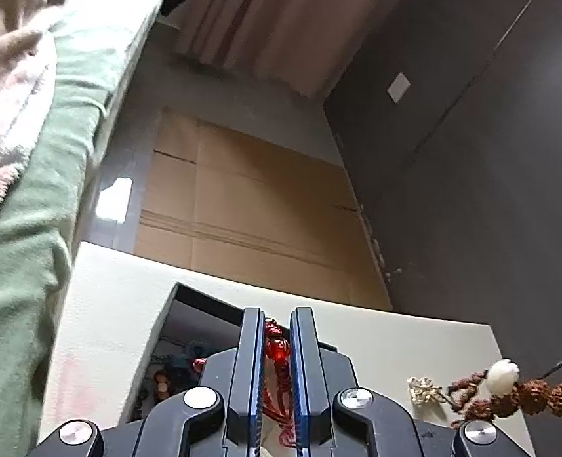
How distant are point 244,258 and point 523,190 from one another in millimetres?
666

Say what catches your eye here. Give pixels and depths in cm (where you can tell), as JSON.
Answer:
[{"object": "red bead bracelet", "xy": [277, 350]}, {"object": "open black jewelry box", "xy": [206, 304], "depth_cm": 22.0}]

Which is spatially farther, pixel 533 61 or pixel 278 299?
pixel 533 61

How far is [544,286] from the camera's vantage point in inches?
26.79

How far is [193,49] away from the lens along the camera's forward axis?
4.583ft

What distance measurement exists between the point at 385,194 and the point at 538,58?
62.5 centimetres

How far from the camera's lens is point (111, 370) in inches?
8.43

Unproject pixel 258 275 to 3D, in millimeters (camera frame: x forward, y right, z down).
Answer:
(943, -52, 109)

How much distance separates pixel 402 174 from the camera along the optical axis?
46.22 inches

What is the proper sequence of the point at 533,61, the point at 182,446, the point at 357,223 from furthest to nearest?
the point at 357,223 > the point at 533,61 > the point at 182,446

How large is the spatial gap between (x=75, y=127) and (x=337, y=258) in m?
0.860

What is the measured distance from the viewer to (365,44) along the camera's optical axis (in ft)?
4.944

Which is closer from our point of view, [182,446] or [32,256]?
[182,446]

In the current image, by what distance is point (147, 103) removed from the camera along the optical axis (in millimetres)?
1182

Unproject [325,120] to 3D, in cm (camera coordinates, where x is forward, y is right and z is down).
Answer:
(167.3, 19.1, -45.7)

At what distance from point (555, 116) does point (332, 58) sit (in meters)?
0.981

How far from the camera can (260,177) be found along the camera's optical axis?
1198 millimetres

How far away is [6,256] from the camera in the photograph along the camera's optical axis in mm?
228
